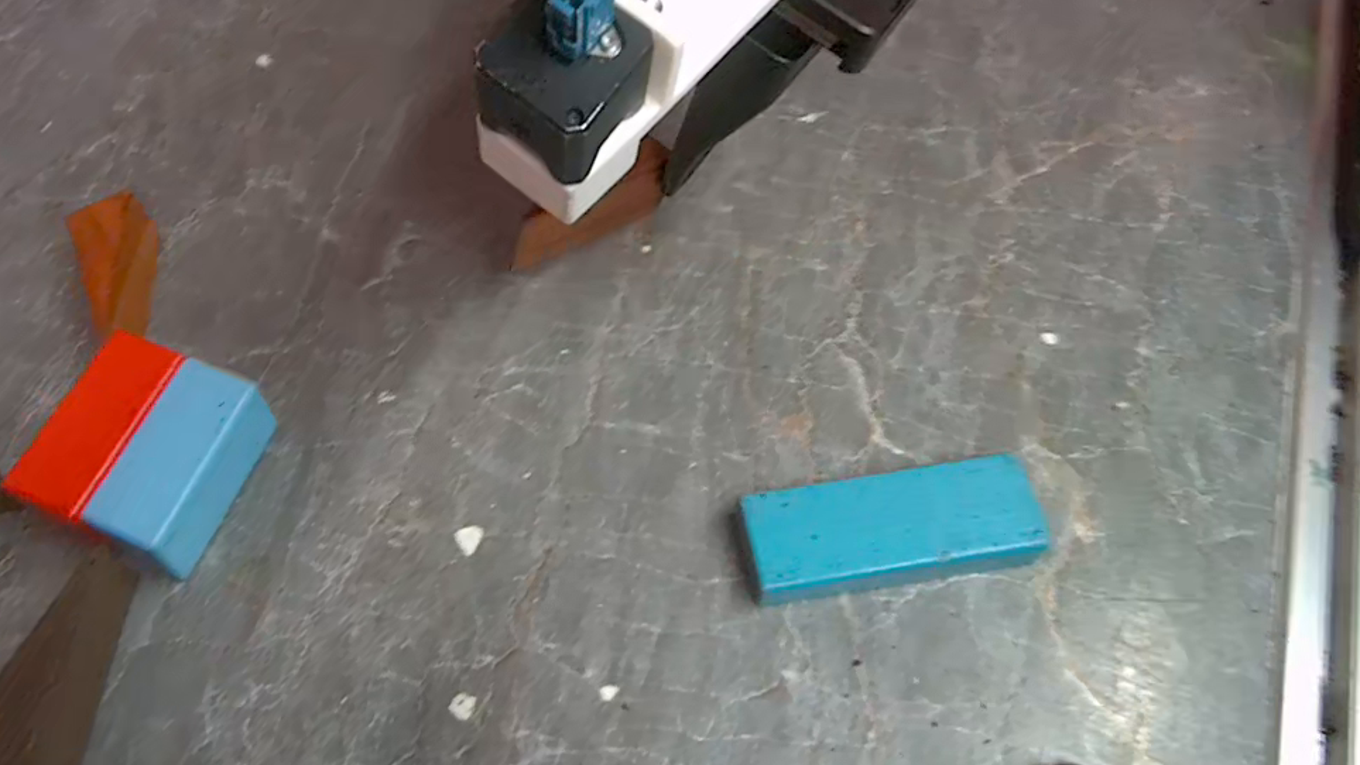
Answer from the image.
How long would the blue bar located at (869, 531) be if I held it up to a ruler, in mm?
91mm
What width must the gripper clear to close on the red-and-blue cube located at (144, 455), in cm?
6.4cm
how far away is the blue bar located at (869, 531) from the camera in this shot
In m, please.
0.292m
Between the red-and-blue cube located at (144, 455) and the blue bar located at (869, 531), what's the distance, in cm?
22.8cm
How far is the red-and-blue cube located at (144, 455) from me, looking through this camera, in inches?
11.9in
